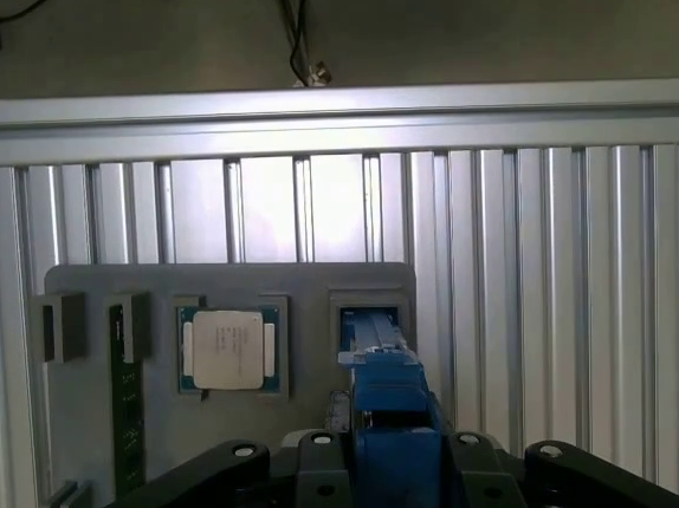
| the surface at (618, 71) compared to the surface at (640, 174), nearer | The surface at (640, 174) |
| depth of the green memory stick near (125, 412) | 25 centimetres |
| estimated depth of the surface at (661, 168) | 27 centimetres |
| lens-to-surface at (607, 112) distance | 27 centimetres |
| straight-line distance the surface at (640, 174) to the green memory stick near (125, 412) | 32 centimetres |
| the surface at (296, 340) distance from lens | 26 centimetres |
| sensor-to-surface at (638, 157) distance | 27 centimetres |
